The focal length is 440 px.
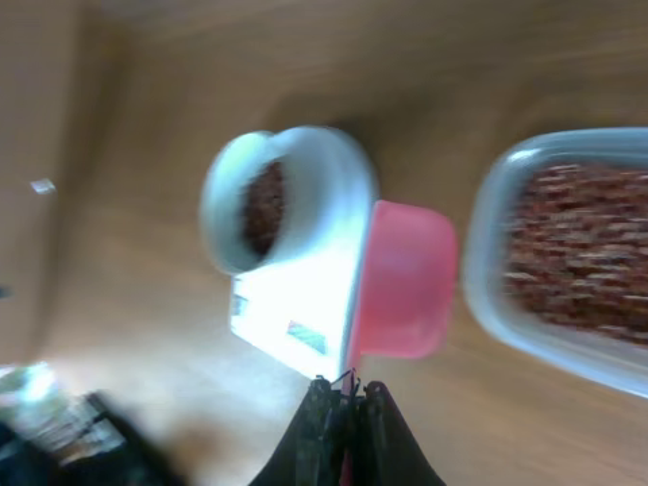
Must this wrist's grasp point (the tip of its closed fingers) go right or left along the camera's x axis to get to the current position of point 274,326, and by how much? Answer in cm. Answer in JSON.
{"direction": "left", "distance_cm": 5.5}

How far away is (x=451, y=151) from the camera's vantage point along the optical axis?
1.120 feet

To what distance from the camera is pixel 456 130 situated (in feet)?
1.116

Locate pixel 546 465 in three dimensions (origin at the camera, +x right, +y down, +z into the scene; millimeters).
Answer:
(145, 145, 274)

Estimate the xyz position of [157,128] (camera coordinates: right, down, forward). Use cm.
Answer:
(-25.6, -17.6, 69.6)

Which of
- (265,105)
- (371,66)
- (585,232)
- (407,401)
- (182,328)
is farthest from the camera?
(182,328)

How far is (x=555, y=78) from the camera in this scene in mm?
291

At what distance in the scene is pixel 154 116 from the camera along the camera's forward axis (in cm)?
70.7

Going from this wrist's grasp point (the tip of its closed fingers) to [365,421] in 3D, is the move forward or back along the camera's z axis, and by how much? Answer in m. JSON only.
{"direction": "back", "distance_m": 0.022}

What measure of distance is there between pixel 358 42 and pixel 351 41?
10 mm

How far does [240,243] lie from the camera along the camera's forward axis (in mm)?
417

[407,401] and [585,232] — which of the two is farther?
[407,401]

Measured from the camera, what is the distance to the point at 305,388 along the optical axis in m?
0.430

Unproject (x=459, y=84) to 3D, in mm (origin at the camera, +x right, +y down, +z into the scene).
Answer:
(109, -127, 342)

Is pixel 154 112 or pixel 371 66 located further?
pixel 154 112

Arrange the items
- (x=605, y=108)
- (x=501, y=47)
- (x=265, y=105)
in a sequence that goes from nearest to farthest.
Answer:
(x=605, y=108) < (x=501, y=47) < (x=265, y=105)

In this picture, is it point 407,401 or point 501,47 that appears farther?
point 407,401

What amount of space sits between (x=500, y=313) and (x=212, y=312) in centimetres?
39.6

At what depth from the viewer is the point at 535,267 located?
0.787 feet

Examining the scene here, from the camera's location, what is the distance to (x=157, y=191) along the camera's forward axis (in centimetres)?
67.8

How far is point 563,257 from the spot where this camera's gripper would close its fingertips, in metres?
0.188

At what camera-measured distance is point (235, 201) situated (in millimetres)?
430

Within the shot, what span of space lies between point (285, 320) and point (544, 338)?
257 mm

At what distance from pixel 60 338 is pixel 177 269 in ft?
1.545

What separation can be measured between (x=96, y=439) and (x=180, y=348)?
22.4cm

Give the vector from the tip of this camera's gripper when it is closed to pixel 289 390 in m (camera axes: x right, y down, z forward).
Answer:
(-0.041, 0.114, 0.350)

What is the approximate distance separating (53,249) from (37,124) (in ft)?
0.888
